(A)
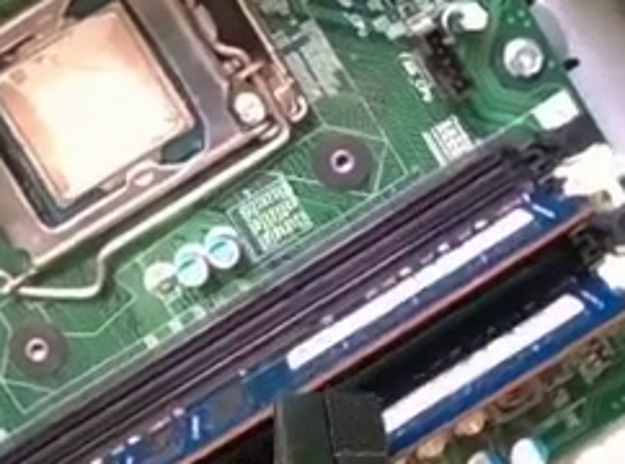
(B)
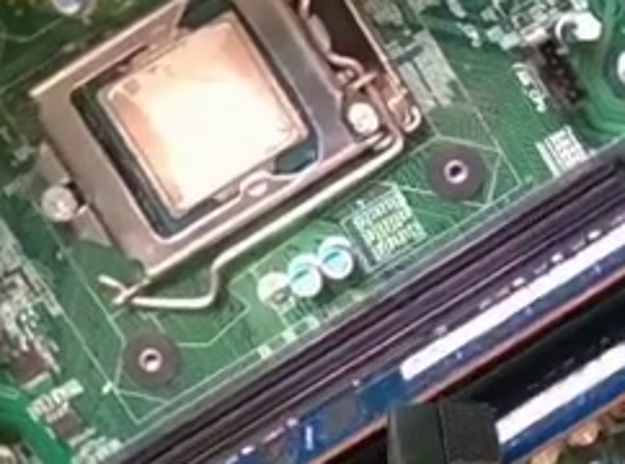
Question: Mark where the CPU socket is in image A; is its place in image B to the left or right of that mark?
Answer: right

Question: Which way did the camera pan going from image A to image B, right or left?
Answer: left

